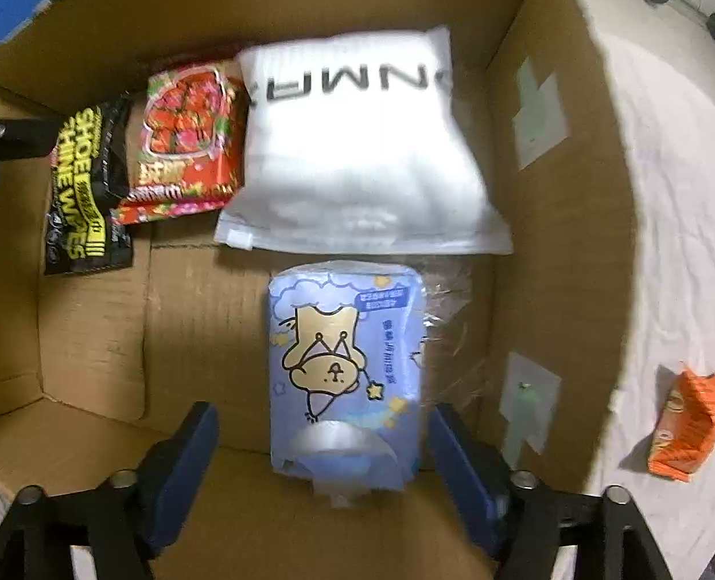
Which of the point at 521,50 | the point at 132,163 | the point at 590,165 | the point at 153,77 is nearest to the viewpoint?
the point at 590,165

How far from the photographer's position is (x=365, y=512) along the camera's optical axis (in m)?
0.141

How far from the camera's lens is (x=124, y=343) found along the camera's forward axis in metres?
0.190

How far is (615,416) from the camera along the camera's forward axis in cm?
7.4

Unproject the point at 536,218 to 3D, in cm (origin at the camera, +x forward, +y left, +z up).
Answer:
(13.2, -7.5, 3.0)

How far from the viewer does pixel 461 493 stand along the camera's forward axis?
7.8 centimetres

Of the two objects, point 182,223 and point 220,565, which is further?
point 182,223

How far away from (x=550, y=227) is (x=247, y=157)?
0.121 m

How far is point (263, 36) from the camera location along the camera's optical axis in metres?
0.154

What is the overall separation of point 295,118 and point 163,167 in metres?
0.085

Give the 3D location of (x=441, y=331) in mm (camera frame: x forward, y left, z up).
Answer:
(180, -44, -21)

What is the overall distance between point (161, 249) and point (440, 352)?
17.3cm

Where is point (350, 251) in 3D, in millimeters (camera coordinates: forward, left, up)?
(149, 3, 16)

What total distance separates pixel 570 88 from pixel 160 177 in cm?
18.9

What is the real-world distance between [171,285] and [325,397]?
117 mm

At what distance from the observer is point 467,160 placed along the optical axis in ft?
0.410

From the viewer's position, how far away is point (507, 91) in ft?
0.489

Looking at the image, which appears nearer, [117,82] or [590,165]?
[590,165]

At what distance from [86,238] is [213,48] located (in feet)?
0.478

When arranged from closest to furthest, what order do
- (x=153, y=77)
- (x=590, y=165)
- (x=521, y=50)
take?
(x=590, y=165) < (x=521, y=50) < (x=153, y=77)

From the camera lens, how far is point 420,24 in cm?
14.2

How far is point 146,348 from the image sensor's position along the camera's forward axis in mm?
191

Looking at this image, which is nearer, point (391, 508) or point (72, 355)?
point (391, 508)
